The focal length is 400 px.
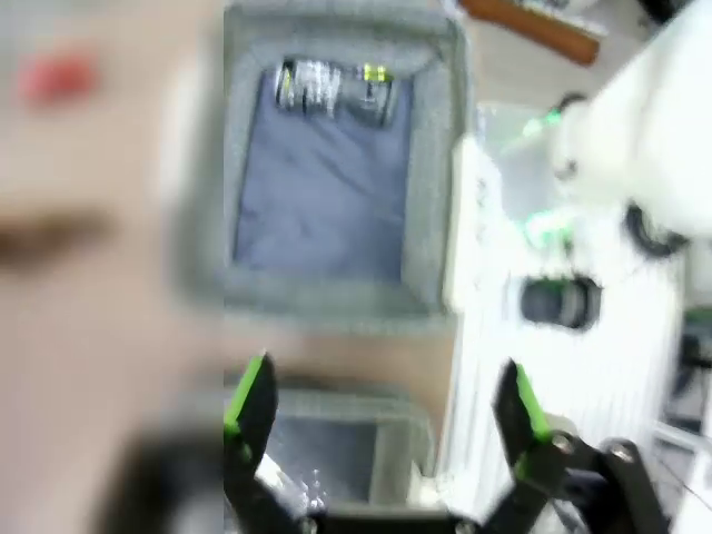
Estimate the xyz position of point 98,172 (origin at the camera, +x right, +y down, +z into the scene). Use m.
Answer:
(-0.288, -0.123, 0.357)

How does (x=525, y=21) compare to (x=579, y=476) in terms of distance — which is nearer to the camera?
(x=579, y=476)

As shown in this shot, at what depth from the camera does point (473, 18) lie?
1181 mm

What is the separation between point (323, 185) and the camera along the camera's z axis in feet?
1.30

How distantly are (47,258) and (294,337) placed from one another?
0.30 metres

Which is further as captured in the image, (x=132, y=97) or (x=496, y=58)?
(x=496, y=58)

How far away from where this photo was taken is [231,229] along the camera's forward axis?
379 millimetres

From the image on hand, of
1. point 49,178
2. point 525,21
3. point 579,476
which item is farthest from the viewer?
point 525,21

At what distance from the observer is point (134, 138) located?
369mm

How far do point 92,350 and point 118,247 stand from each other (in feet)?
0.38

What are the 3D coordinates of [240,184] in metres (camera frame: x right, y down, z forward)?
(-0.124, -0.104, 0.383)

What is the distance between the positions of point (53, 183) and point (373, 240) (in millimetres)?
362

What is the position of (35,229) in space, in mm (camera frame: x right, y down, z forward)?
(-370, -64, 341)

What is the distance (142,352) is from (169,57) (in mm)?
331

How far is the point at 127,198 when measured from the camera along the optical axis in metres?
0.37

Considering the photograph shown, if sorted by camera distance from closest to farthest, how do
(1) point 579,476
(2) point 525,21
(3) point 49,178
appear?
(1) point 579,476 < (3) point 49,178 < (2) point 525,21

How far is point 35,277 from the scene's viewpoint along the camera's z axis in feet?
1.13

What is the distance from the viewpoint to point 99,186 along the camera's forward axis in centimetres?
35.9

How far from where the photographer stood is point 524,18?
1157 millimetres

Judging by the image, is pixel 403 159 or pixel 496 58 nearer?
pixel 403 159

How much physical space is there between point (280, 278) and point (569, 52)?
1469mm

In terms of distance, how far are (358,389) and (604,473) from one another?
0.32 m

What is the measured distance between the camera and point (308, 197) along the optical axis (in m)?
0.39
